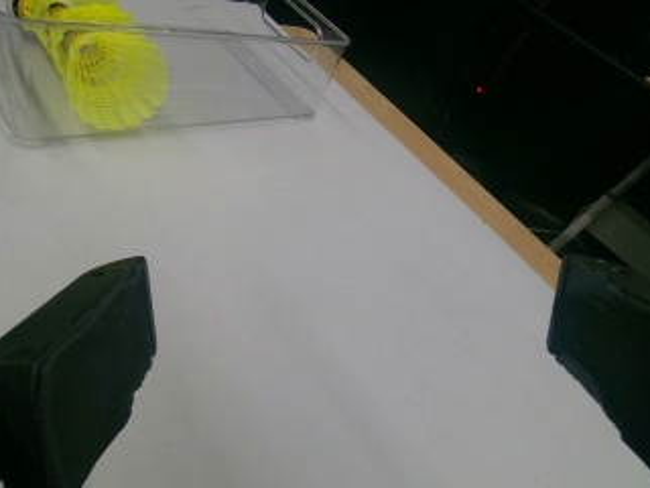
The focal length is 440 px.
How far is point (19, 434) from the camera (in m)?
0.06
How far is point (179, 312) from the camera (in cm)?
22.7
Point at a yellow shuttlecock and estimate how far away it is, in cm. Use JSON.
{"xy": [110, 64], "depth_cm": 25.3}
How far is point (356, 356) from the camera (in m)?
0.25
